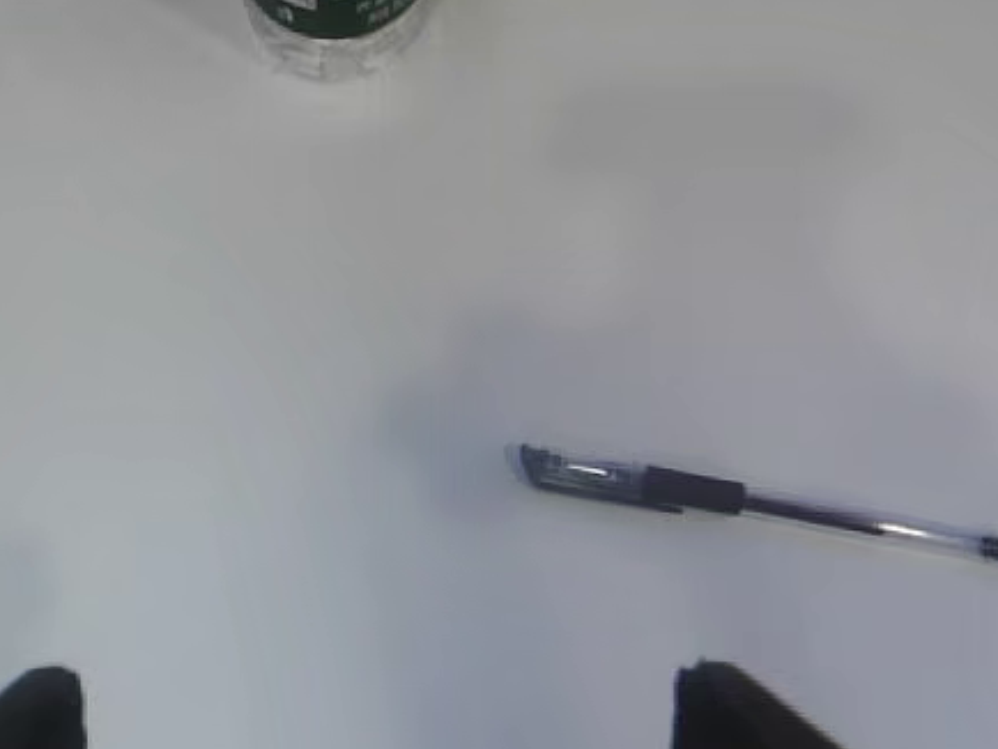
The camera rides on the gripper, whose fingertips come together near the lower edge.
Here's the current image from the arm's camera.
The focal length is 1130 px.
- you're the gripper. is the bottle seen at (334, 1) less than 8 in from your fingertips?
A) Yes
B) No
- B) No
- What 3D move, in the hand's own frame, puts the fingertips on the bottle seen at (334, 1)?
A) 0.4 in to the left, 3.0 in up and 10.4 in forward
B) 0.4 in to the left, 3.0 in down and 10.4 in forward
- A) 0.4 in to the left, 3.0 in up and 10.4 in forward
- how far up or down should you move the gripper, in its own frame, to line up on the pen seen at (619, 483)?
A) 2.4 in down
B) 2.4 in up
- A) 2.4 in down
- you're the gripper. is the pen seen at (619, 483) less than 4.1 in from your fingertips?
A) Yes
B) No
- B) No
